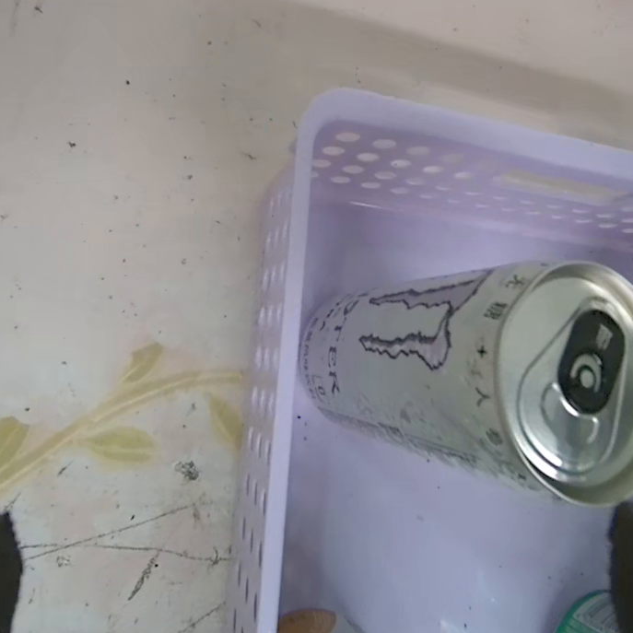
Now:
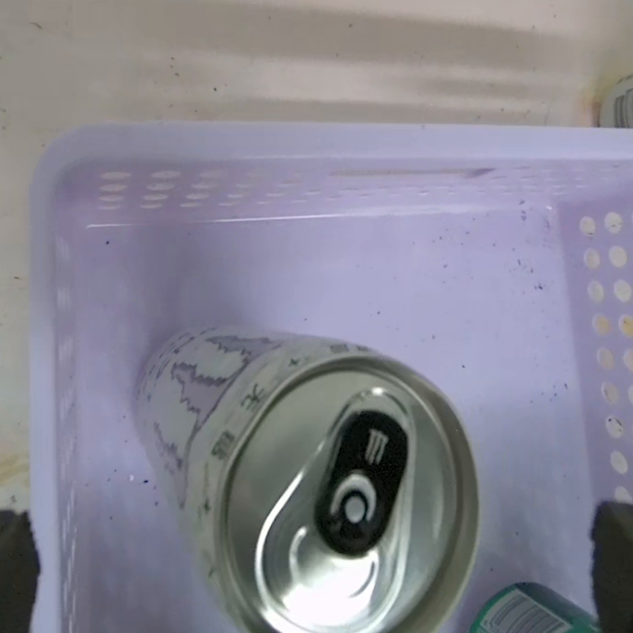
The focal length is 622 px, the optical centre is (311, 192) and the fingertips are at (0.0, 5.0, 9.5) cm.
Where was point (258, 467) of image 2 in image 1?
[520, 330]
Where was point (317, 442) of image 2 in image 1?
[562, 324]
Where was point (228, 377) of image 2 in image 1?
[473, 279]
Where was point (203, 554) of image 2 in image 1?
[473, 391]
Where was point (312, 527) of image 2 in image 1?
[556, 384]
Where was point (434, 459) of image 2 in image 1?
out of view
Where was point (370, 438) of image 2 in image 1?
[599, 330]
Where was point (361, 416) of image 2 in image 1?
[592, 313]
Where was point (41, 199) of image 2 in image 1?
[306, 139]
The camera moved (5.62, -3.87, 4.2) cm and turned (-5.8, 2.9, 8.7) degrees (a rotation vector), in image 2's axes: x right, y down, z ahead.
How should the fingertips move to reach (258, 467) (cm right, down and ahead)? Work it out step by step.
Same point in image 1: (520, 330)
Lens distortion: small
Without the rotation = (520, 330) rotated by (5.8, -2.9, -8.7) degrees = (496, 234)
Disparity in x = 496 - 258 = 238 px
Pixels from centre = 496 - 311 = 185 px
Depth = (focal length · move right - pixels from centre · move ahead) / disparity = (622 · 5.62 - 185 · 4.2) / 238 = (3495.64 - 777) / 238 = 2718.64 / 238 = 11.4 cm
Right of the camera ≈ -1.0 cm
Down from the camera ≈ 4.7 cm
Offset = (right, down, depth) - fingertips = (-1.0, 4.7, 11.4) - (0.0, 5.0, 9.5) = (-1.0, -0.3, 1.9) cm
Between the fingers? no
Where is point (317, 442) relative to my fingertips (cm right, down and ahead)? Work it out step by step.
Same point in image 1: (562, 324)
Lens distortion: small
Without the rotation = (562, 324) rotated by (5.8, -2.9, -8.7) degrees = (535, 222)
Disparity in y = 222 - 442 = -220 px
Pixels from centre = 222 - 192 = 30 px
Depth = (focal length · move down - pixels from centre · move ahead) / disparity = (622 · (-3.87) - 30 · 4.2) / (-220) = (-2407.14 - 126) / (-220) = -2533.14 / (-220) = 11.5 cm
Right of the camera ≈ 0.1 cm
Down from the camera ≈ 4.3 cm
Offset = (right, down, depth) - fingertips = (0.1, 4.3, 11.5) - (0.0, 5.0, 9.5) = (0.1, -0.7, 2.0) cm
Between the fingers? no
